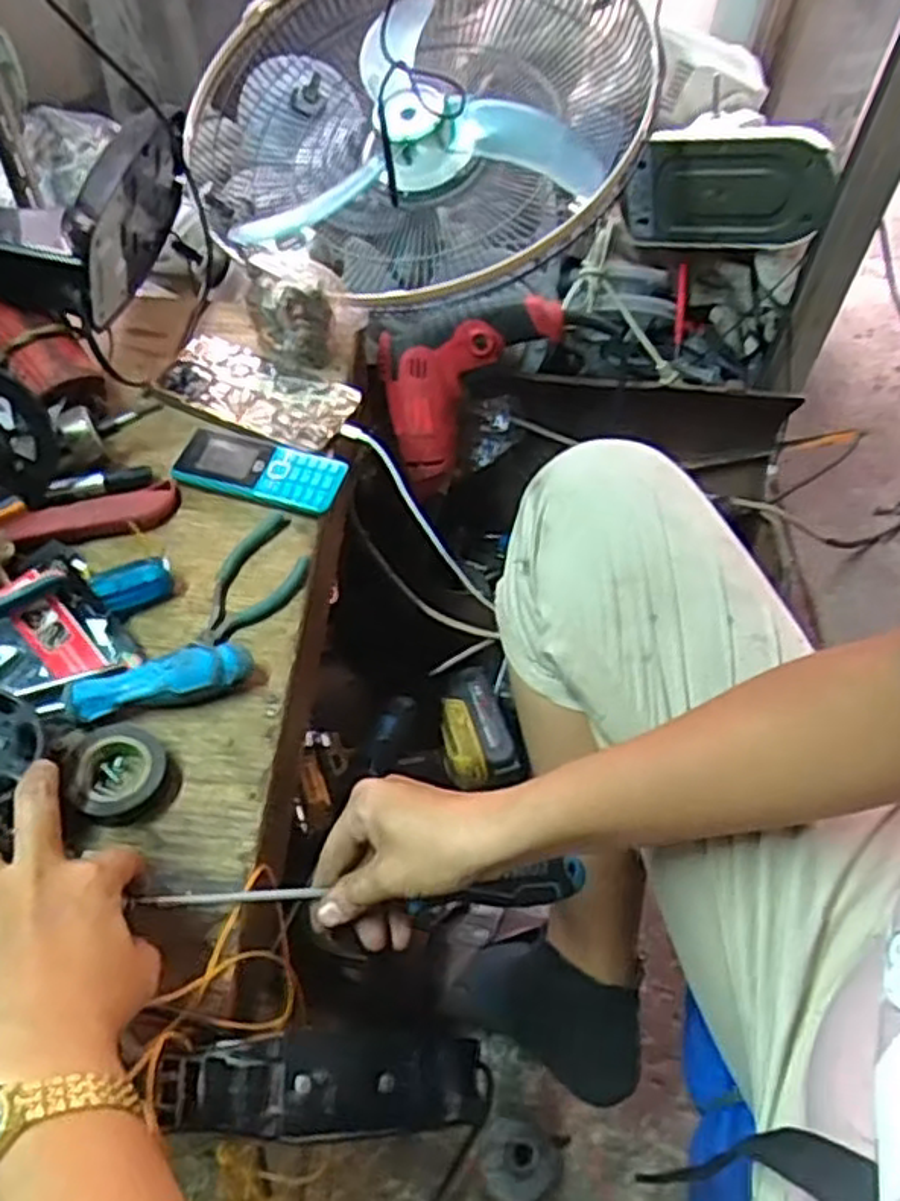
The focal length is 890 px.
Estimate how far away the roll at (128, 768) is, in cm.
52.9
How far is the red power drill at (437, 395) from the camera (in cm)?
85.7
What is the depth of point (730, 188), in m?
0.830
